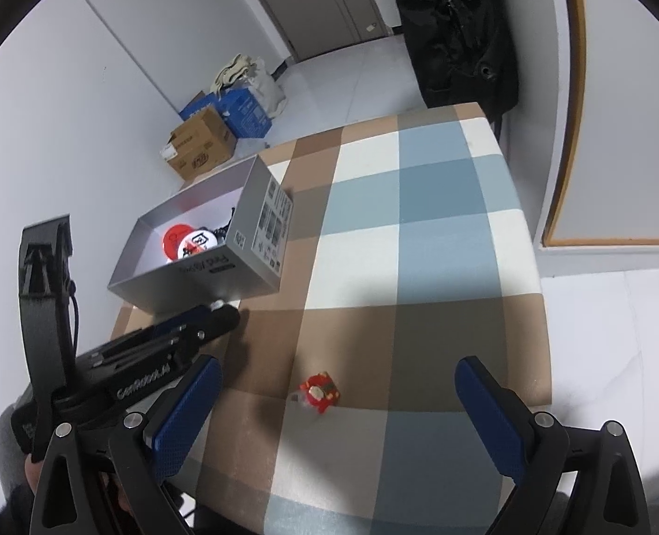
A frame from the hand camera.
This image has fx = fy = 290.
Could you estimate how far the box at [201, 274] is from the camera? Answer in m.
0.194 meters
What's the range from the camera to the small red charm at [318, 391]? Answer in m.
0.141 meters
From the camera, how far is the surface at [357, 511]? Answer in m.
0.109 meters
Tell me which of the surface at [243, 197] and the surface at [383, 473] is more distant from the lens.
The surface at [243, 197]
